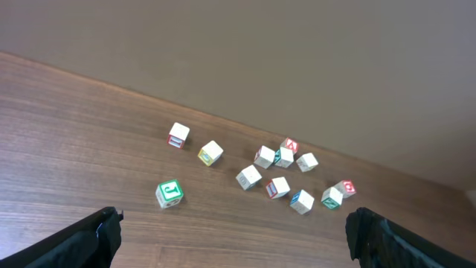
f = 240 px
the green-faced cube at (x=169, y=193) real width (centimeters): 4
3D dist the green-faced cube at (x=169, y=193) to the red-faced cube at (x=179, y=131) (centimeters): 12
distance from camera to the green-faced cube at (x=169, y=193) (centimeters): 36
